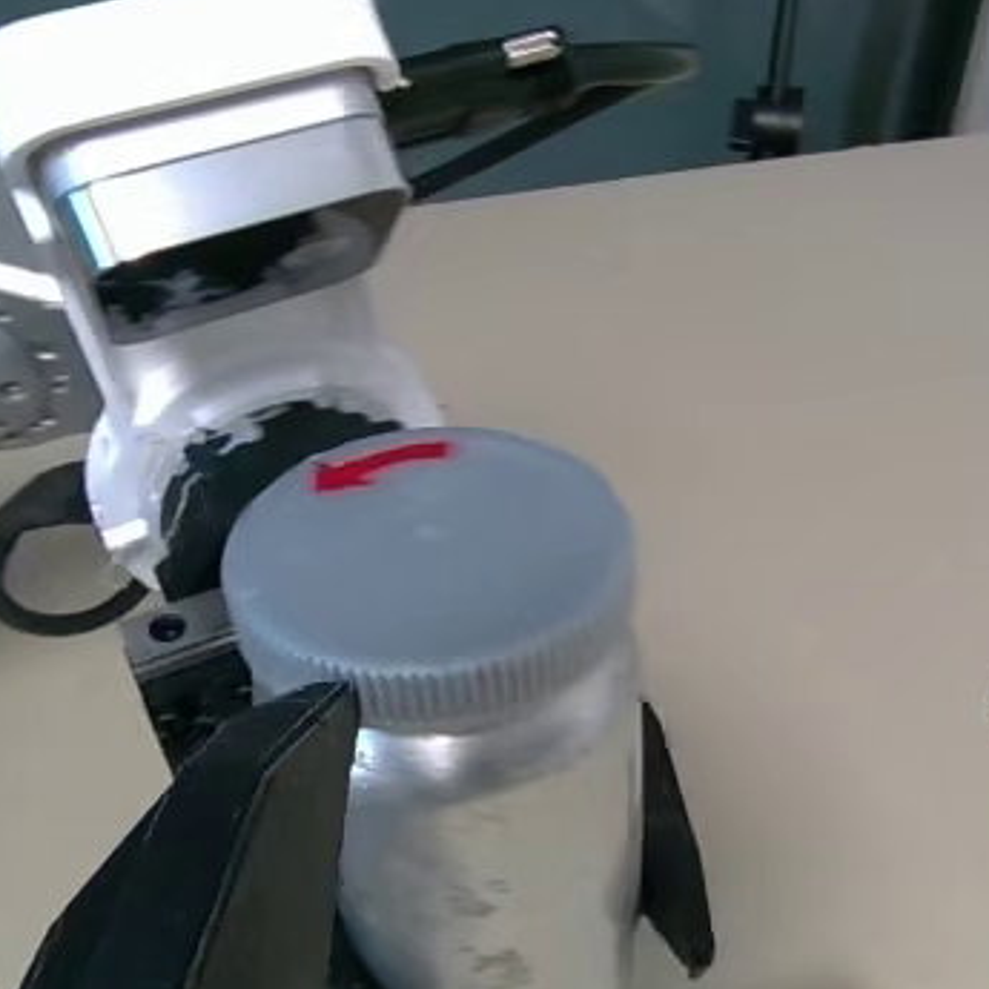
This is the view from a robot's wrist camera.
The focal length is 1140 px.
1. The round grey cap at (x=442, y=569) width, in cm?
approx. 5.0 cm
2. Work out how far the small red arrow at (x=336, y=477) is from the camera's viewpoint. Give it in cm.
approx. 15.3 cm
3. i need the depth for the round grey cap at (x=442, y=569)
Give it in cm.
approx. 14.0 cm
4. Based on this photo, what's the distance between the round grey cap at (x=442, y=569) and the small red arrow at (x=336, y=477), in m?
approx. 0.025 m
